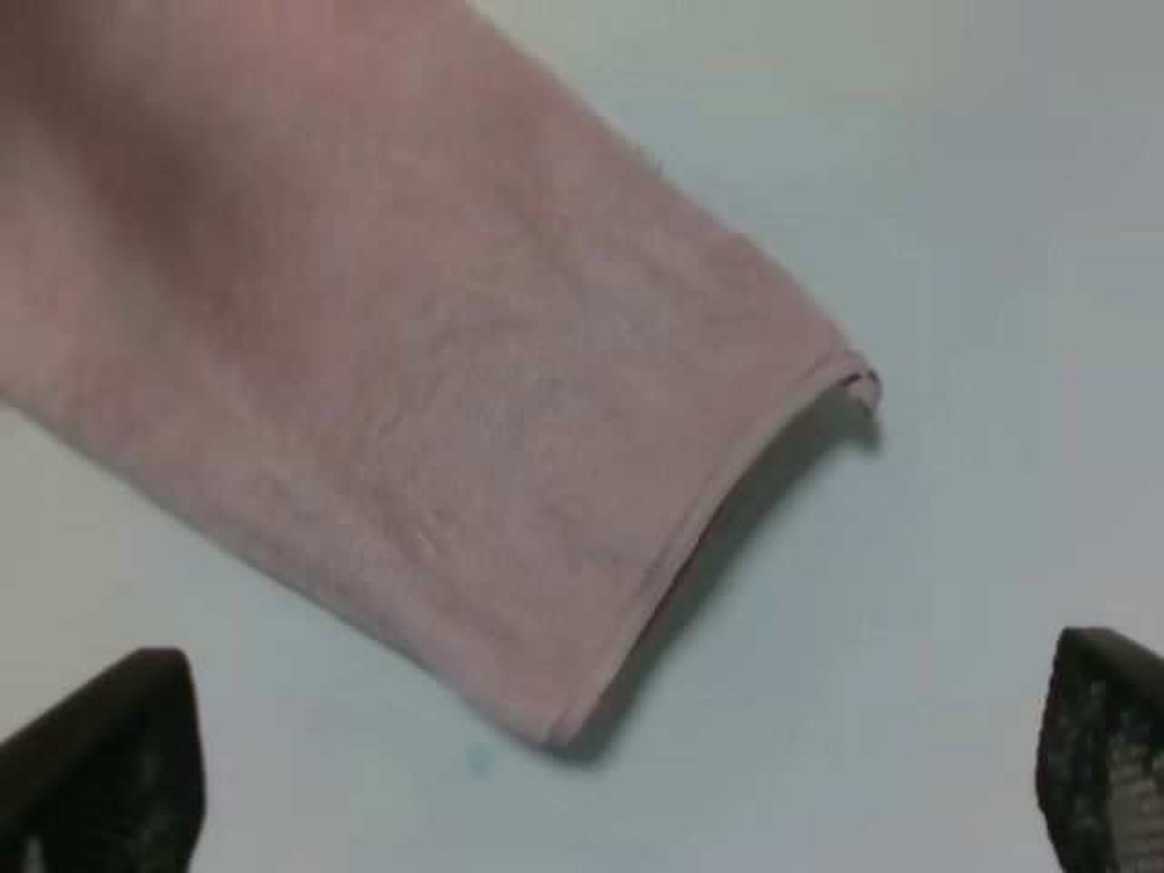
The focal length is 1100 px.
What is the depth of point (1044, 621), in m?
0.374
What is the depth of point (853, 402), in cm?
36.9
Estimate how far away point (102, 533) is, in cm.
33.7
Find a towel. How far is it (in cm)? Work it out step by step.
Location: (346, 286)
Endpoints: (214, 536), (534, 61)
Apparent size = √((534 - 214)² + (536 - 61)²) = 573 px
True size ≈ 17.3 cm
Distance from the camera = focal length · true size / apparent size = 1100 · 17.3 / 573 = 33.2 cm
